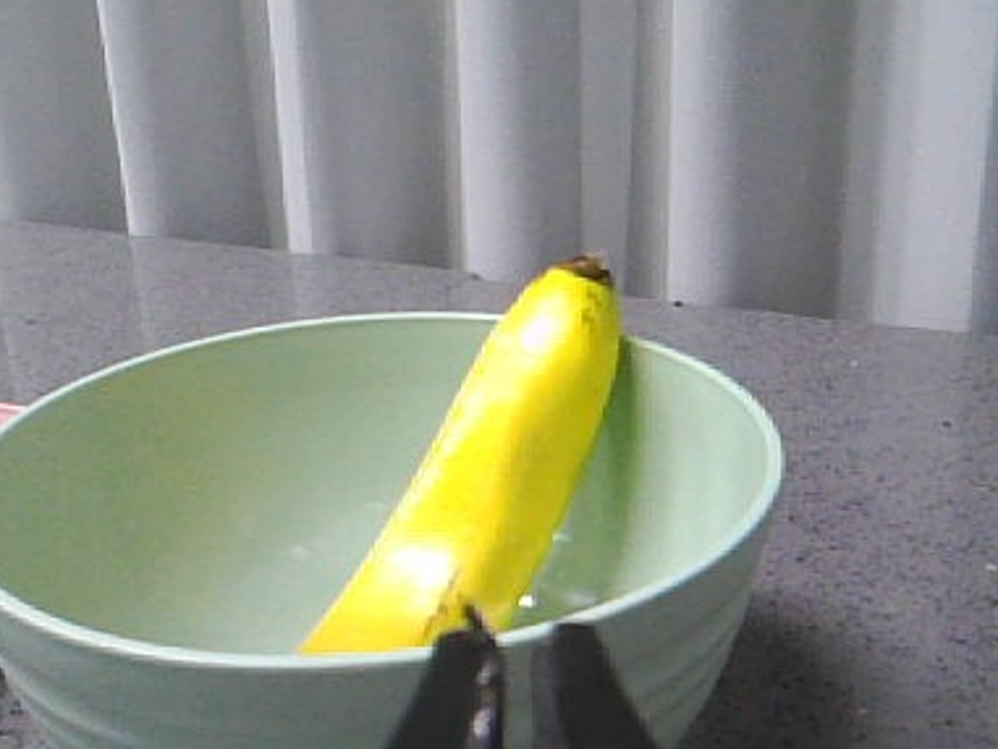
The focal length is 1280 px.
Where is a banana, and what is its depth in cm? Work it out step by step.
Pixel: (464, 540)
Opposite edges: (433, 446), (559, 522)
Apparent size = sqrt((559 - 433)^2 + (522 - 446)^2) = 147 px
Actual size: about 4.0 cm
Distance from the camera = focal length * actual size / apparent size = 1280 * 4.0 / 147 = 34.8 cm
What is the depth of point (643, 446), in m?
0.37
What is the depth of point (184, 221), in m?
0.90
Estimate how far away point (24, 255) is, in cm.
87.1
